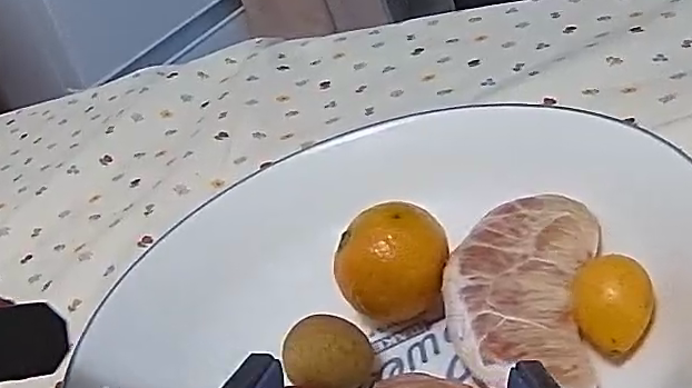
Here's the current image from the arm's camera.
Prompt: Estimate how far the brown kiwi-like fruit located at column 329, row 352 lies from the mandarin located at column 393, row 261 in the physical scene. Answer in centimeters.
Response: I get 3.5 centimetres.

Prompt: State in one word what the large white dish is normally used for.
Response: Serving

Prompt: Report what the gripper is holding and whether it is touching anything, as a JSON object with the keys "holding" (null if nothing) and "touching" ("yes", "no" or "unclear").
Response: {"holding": null, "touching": "unclear"}

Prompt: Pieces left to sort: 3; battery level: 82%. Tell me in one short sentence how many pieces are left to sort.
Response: There are 3 pieces left to sort.

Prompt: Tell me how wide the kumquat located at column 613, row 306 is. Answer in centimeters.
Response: Maybe 2.6 centimetres.

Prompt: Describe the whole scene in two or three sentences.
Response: A white plate with a dark rim sits on a cream tablecloth printed with small colourful motifs. On it are a round orange citrus fruit, a peeled pinkish citrus segment, a small yellow-orange fruit and a small brownish round fruit, with some printed lettering partly visible among them. Dark gripper tips show at the bottom edge of the view.

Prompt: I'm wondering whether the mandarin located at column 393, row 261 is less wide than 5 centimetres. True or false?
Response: true

